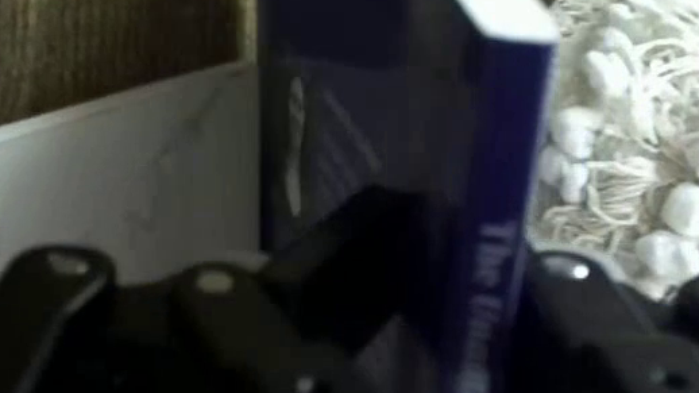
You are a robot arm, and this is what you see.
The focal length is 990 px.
Operator: What's the as-the-crow-flies distance from point (640, 230) to point (499, 115)? Measure in centimeters. Reply in plain English.
Robot: Going straight from point (640, 230) to point (499, 115) covers 23.4 cm.
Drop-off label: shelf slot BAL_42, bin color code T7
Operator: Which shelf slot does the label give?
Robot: BAL_42
Operator: Figure out the depth difference between point (315, 160) and the closer point (355, 382)
Measure in centimeters. Reply in plain English.
Robot: The additional distance from the camera to point (315, 160), beyond point (355, 382), is 10.4 cm.
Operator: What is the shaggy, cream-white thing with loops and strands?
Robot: A fluffy rug or mat
Operator: Roughly how far is the point at (66, 188) from point (518, 103) in the actual scene? Measure in centimeters. Reply in plain English.
Robot: The vector from the point at (66, 188) to point (518, 103) has a length of 12.4 cm.
Operator: Along the viewing direction, how far away is point (499, 115)? Measure in centimeters. Reply in plain English.
Robot: Point (499, 115) appears at a camera distance of 12.0 cm.
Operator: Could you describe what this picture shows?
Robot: A dark gripper is close around a blue book with white lettering, with a shaggy white textile on the right and a pale panel and brown surface on the left.
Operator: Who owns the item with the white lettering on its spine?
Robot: I can't tell from the photo who owns it.
